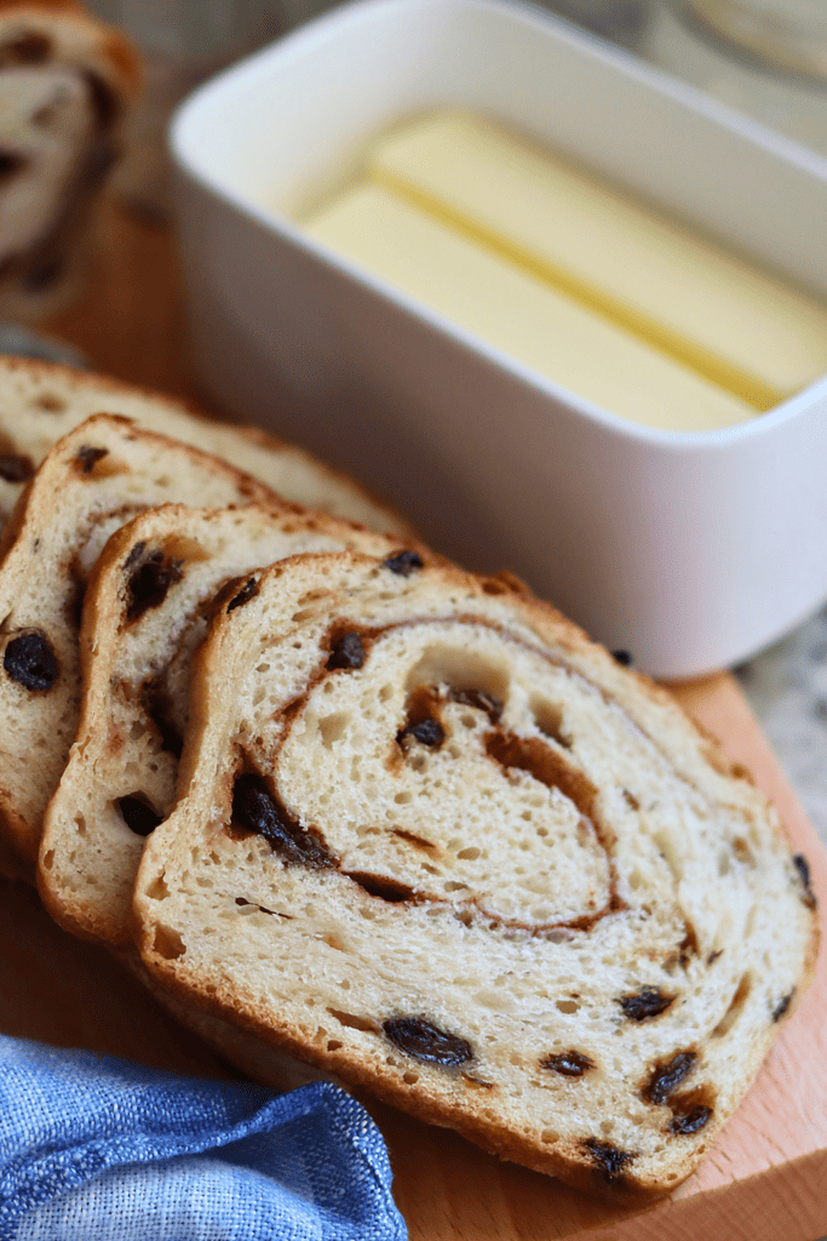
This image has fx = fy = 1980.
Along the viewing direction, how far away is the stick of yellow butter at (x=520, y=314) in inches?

Roughly 15 inches from the viewpoint.

